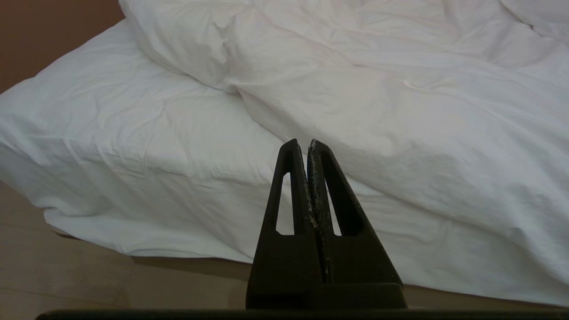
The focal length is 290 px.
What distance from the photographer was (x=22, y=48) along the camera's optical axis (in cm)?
134.6

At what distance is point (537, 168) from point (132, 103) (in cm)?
68.2

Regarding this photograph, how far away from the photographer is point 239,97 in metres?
0.580

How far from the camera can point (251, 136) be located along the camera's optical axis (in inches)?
20.00

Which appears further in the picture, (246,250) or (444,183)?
(246,250)

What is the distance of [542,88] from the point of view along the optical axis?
0.464 m

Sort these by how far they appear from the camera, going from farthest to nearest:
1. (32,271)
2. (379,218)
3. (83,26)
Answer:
(83,26) → (32,271) → (379,218)

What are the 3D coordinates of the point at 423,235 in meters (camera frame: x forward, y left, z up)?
(0.490, -0.234, -0.126)

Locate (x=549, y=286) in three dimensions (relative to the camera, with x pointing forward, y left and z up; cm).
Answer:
(51.0, -46.9, -22.1)

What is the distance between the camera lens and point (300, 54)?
0.483 m

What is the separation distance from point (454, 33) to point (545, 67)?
0.275m

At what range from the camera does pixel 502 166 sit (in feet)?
1.296

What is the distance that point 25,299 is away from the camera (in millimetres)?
842

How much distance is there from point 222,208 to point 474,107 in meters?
0.445

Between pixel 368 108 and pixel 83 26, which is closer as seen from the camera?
pixel 368 108

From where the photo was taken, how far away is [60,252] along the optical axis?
0.942 m

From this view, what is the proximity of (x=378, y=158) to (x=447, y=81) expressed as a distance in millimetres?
190

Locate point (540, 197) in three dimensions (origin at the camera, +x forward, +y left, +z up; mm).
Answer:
(388, -345, -48)

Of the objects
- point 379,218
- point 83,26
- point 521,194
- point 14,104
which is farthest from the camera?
point 83,26

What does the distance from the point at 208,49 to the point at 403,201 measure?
453mm

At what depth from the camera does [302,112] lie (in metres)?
0.453

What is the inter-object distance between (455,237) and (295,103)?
0.347 meters

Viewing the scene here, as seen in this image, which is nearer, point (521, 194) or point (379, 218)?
point (521, 194)
